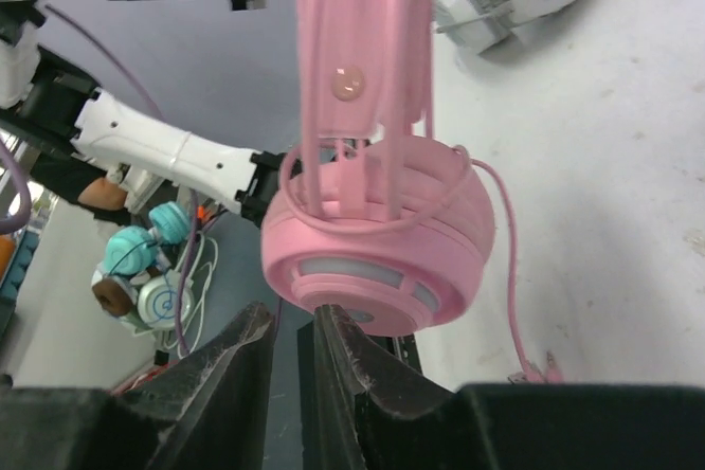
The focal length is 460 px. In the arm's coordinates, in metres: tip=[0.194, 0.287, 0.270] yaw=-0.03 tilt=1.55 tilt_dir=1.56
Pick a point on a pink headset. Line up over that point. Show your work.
Pink headset: at (378, 228)
Spot straight below the gripper: (608, 454)
Error right in the image ≈ 0.021 m, ignoring height (the point only appears left of the landing spot because of the viewpoint)
Error up in the image ≈ 0.035 m
Image right, in the arm's axes = (cos(yaw), sin(yaw)) = (cos(-0.03), sin(-0.03)) = (1.000, -0.030)
Image up, in the arm's axes = (-sin(yaw), cos(yaw)) = (0.030, 1.000)
Move = error right * image right + error up * image up = 0.021 * (1.000, -0.030) + 0.035 * (0.030, 1.000) = (0.022, 0.034) m
Goal = tip + move = (0.194, 0.287) + (0.022, 0.034) = (0.216, 0.321) m
Distance to move = sqrt(0.022^2 + 0.034^2) = 0.040 m
Lined up to begin with (within 0.02 m)? 0.040 >= 0.02, so no
